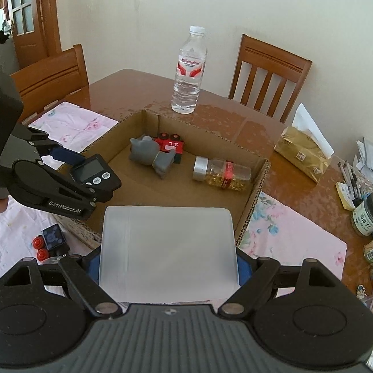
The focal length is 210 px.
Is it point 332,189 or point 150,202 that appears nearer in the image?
point 150,202

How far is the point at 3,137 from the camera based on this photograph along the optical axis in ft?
0.328

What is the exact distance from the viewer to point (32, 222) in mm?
276

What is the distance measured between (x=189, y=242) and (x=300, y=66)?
3.753 ft

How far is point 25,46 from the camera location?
1.396 meters

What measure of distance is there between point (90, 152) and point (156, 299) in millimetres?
266

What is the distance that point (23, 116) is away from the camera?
1.553ft

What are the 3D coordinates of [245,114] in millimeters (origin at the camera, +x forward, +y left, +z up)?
(555, -166, 199)

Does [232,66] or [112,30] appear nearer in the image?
[232,66]

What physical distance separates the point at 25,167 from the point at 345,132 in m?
1.397

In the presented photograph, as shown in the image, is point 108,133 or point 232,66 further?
point 232,66

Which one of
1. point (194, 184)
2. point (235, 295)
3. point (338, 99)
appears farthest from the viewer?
point (338, 99)

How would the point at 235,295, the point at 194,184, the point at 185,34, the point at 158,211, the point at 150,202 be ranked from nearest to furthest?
1. the point at 235,295
2. the point at 158,211
3. the point at 150,202
4. the point at 194,184
5. the point at 185,34

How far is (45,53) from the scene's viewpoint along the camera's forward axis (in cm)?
141.5

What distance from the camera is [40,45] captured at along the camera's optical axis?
4.370 feet

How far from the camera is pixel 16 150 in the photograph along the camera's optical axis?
149 mm

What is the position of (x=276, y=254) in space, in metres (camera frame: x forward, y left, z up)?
(0.305, -0.144, -0.105)

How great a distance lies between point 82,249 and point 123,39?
1.547m

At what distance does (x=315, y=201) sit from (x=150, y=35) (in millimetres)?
1366

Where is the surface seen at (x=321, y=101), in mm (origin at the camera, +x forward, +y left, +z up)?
(950, -758, 480)

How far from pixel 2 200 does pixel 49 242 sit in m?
0.106

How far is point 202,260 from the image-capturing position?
111 mm

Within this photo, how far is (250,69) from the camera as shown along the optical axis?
3.307 ft
